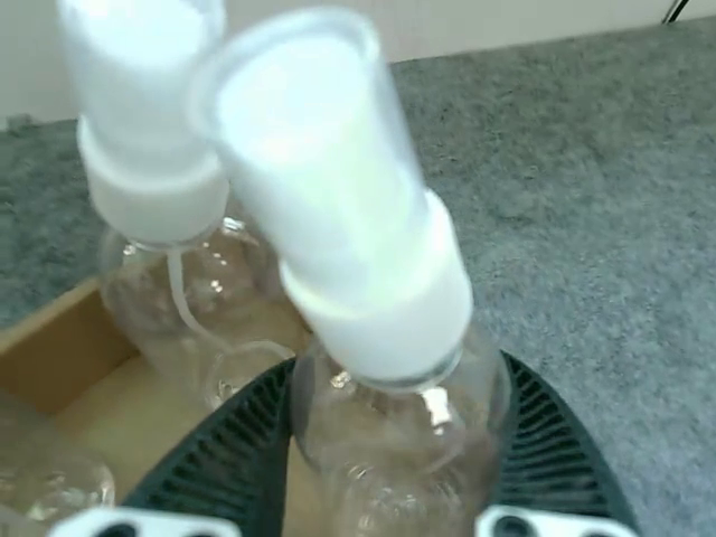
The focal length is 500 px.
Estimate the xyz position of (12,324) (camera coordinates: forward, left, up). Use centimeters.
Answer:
(19.5, 13.8, -2.2)

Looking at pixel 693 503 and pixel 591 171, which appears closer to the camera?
pixel 693 503

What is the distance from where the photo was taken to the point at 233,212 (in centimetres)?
10.2

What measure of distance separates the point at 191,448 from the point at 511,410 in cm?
6.0

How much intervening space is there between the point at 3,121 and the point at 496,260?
0.253 metres

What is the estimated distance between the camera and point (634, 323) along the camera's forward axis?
20.1 centimetres

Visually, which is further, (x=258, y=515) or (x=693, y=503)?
(x=693, y=503)

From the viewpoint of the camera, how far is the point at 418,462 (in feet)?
0.320

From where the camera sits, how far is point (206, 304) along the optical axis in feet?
0.363

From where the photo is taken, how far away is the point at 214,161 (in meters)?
0.078

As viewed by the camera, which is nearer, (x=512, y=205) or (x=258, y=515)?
(x=258, y=515)

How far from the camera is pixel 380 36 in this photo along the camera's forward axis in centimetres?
27.8

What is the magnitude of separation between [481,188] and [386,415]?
0.171 meters

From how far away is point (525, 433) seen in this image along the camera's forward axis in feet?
0.308

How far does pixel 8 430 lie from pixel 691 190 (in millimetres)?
296

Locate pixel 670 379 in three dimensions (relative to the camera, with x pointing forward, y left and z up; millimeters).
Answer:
(187, -111, -41)

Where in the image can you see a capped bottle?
(336, 224)

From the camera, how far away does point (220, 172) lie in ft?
0.270
